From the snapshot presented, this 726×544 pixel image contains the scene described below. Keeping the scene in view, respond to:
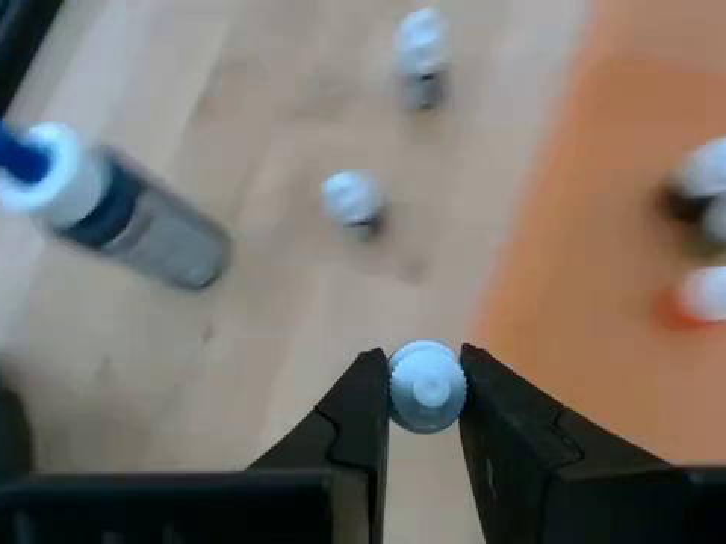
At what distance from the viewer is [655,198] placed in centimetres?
20.2

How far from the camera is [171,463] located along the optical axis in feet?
0.69

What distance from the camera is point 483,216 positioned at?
214mm

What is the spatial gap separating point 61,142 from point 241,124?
0.11 metres

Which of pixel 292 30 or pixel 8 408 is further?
pixel 292 30

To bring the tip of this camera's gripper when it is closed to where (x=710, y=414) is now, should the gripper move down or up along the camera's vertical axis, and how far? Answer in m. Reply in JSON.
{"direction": "down", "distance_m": 0.033}

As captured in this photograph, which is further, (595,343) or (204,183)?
(204,183)

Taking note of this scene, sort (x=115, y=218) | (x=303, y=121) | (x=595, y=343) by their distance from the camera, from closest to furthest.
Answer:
(x=115, y=218), (x=595, y=343), (x=303, y=121)

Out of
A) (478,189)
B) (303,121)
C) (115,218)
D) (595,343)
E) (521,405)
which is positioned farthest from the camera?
(303,121)

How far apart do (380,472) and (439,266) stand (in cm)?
15.1

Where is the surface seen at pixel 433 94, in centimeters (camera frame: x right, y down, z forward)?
(3.2, -8.1, 22.4)

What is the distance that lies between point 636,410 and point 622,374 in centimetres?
1.4

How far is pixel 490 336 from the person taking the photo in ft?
0.66

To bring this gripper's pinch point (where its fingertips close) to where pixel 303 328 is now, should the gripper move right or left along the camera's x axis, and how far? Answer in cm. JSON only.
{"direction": "left", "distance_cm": 3.8}

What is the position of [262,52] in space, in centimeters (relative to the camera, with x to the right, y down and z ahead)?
(-5.2, -11.5, 25.7)

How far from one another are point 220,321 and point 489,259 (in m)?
0.12

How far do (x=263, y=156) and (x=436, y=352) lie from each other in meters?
0.18

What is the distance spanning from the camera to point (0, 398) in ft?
0.65

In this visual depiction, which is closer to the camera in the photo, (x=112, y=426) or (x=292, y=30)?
(x=112, y=426)

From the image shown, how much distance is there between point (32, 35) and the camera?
0.928 ft

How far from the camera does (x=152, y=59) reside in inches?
10.59

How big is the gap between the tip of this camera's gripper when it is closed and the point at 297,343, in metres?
0.11

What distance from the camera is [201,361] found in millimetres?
220

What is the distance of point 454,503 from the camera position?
18.7 centimetres

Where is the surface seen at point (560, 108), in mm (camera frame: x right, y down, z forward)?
(90, -74, 220)

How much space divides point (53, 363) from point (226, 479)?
0.24 m

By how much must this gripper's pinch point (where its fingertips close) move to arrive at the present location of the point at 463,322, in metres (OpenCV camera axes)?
(0.030, 0.001, 0.095)
